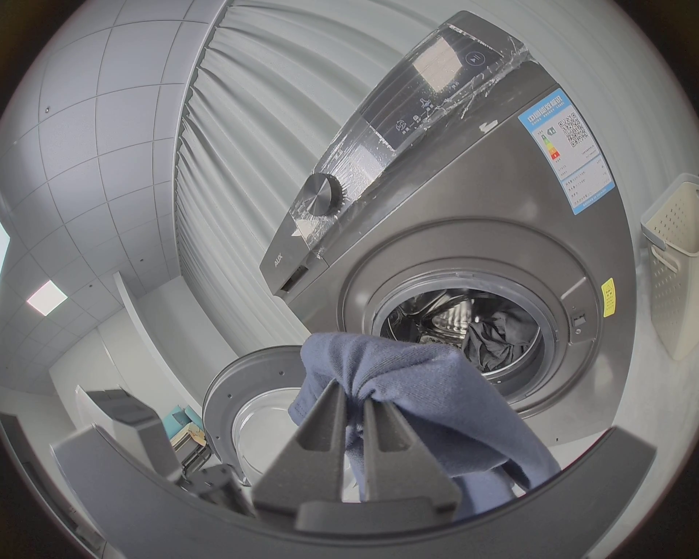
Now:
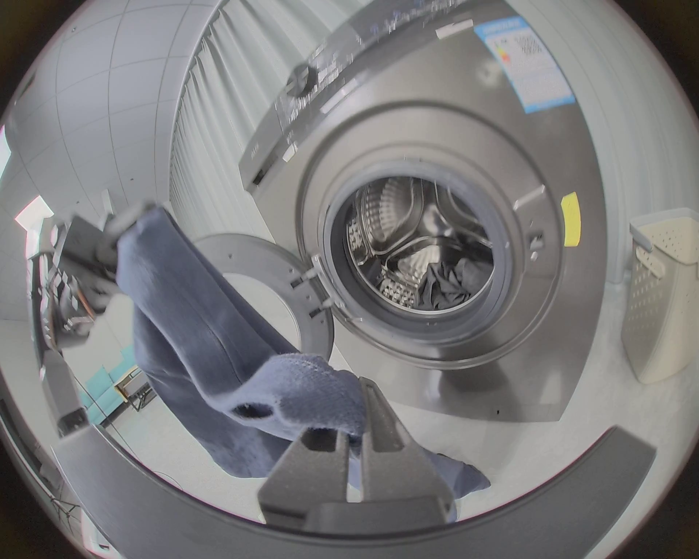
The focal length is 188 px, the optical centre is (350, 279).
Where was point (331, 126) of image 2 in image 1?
[368, 245]
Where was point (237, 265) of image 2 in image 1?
[289, 379]
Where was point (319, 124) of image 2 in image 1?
[354, 243]
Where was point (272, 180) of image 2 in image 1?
[306, 290]
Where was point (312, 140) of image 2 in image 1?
[348, 257]
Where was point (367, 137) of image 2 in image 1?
[409, 252]
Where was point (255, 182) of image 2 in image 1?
[284, 289]
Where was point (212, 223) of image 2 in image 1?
[230, 298]
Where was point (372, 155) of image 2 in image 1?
[416, 269]
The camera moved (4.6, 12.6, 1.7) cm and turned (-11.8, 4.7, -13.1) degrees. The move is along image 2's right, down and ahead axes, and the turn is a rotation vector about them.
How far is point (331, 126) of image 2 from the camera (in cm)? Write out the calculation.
Match in image 1: (368, 245)
Lens distortion: too large to triangulate
Estimated depth ≈ 22.5 cm
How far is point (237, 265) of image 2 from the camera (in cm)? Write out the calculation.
Match in image 1: (289, 379)
Lens distortion: too large to triangulate
Estimated depth ≈ 34.8 cm
